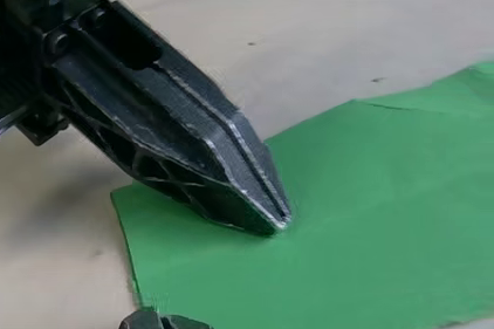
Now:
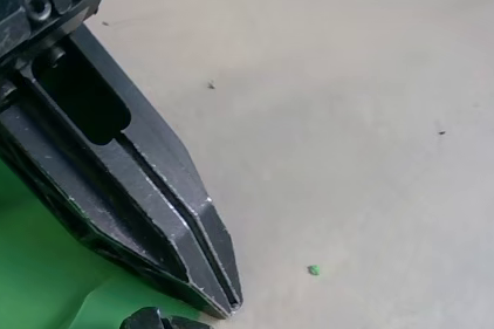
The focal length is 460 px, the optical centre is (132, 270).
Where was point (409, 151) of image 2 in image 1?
out of view
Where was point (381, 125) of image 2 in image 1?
out of view
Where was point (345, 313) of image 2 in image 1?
out of view
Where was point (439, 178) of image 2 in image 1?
out of view
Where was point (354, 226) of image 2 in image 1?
out of view
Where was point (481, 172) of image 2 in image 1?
out of view
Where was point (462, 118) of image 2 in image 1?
out of view
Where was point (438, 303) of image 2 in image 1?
out of view
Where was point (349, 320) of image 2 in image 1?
out of view
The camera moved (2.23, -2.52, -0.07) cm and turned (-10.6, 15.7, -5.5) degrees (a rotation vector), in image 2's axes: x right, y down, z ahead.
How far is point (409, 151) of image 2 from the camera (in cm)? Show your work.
Match in image 1: out of view, so can't triangulate
Depth ≈ 15.0 cm
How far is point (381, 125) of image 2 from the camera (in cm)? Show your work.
Match in image 1: out of view, so can't triangulate
Depth ≈ 15.5 cm
